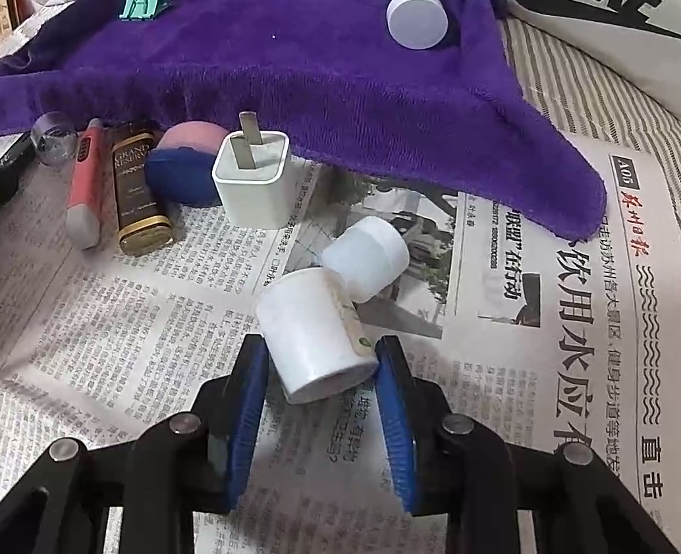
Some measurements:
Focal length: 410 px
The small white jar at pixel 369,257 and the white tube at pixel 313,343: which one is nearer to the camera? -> That would be the white tube.
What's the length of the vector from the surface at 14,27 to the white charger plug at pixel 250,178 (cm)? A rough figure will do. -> About 84 cm apart.
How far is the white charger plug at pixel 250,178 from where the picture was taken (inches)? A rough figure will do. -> Roughly 5 in.
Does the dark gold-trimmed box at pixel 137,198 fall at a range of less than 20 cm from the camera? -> yes
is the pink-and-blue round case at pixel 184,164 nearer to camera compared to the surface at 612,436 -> no
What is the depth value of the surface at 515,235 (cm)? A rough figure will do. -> Somewhere near 15 cm.
